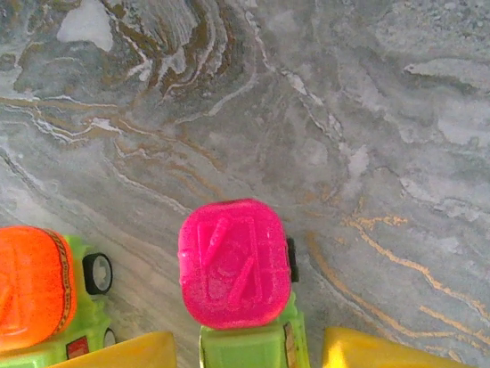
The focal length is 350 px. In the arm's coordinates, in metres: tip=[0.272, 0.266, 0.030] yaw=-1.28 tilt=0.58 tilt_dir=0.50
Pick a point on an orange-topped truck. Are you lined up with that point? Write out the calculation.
Orange-topped truck: pixel (35, 284)
Spot straight below the gripper: (249, 345)
Gap right in the image ≈ -0.048 m
Gap up in the image ≈ 0.018 m
Image right, in the arm's axes = (cos(yaw), sin(yaw)) = (cos(-1.28), sin(-1.28)) = (0.287, -0.958)
Image up, in the arm's axes = (-sin(yaw), cos(yaw)) = (0.958, 0.287)
Move = gap right * image right + gap up * image up = -0.048 * (0.287, -0.958) + 0.018 * (0.958, 0.287) = (0.003, 0.051) m
New position = tip + move = (0.272, 0.266) + (0.003, 0.051) = (0.275, 0.317) m
Length of the move = sqrt(0.003^2 + 0.051^2) = 0.051 m
Lined up (within 0.02 m)? 0.051 >= 0.02, so no
